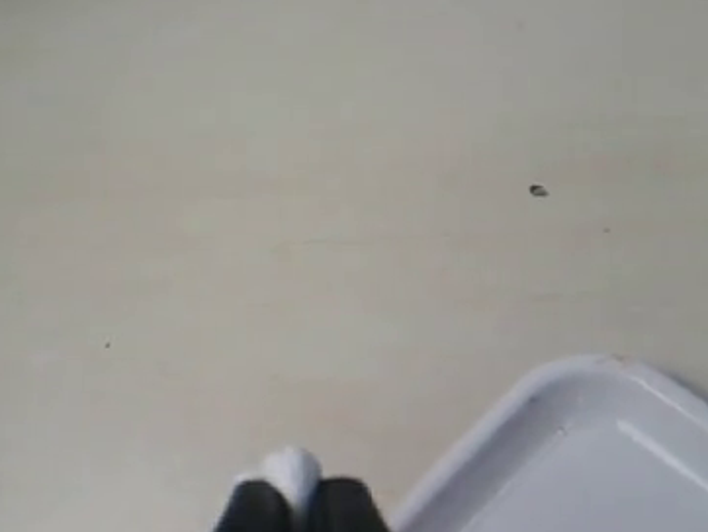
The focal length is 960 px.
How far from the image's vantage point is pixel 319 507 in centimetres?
10.5

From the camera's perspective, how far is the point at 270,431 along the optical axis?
0.339 metres

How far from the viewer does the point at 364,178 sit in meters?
0.388

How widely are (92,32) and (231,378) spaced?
26.0cm

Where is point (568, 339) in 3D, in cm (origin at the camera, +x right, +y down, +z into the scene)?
(6.9, 2.4, 31.5)

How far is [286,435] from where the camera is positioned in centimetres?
33.5

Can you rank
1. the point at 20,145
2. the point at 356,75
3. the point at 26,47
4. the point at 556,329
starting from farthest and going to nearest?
1. the point at 26,47
2. the point at 20,145
3. the point at 356,75
4. the point at 556,329

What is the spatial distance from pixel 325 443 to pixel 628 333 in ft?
0.346

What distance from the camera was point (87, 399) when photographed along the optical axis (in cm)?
38.0

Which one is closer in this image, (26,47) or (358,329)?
(358,329)

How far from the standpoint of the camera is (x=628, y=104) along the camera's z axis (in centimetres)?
35.8

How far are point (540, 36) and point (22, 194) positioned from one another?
25.7 cm

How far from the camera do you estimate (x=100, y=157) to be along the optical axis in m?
0.464

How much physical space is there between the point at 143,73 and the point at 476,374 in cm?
25.9

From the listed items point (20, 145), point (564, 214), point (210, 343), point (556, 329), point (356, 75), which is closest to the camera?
point (556, 329)

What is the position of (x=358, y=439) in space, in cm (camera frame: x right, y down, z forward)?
(0.2, 5.8, 32.4)

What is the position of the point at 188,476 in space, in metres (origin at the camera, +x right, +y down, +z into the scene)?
(-0.059, 0.075, 0.342)

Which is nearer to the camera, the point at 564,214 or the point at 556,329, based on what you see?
the point at 556,329

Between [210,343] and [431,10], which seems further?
[431,10]

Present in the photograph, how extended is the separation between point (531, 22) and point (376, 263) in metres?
0.123

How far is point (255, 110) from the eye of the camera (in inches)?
17.22

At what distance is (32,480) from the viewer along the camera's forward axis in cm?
36.8

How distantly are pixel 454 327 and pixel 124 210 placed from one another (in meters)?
0.178
